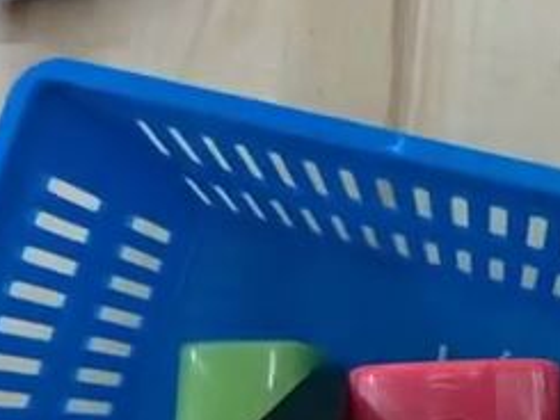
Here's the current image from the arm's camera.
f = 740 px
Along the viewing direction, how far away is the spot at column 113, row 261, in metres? 0.165 m
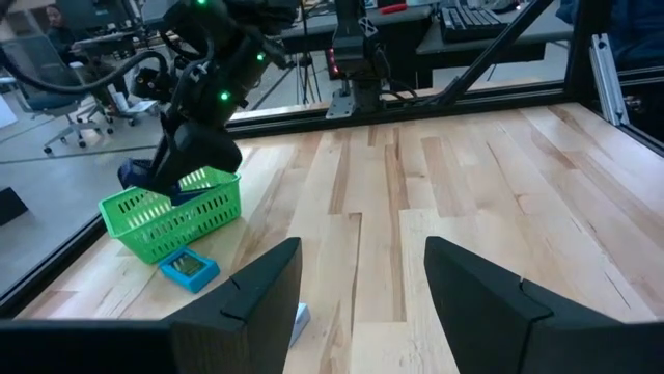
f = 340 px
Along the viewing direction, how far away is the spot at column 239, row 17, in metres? 0.353 m
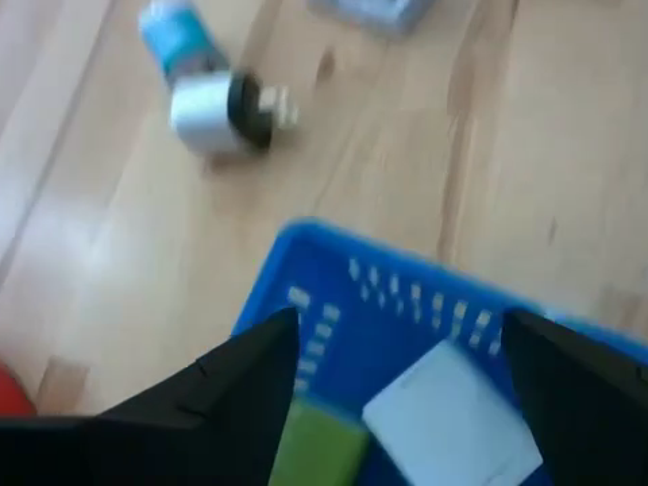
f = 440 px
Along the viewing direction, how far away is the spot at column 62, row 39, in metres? 0.264 m
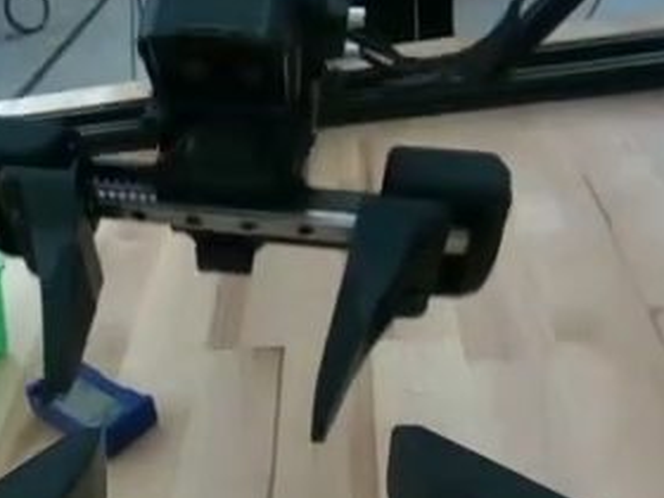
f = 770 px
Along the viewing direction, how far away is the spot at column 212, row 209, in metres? 0.262 m
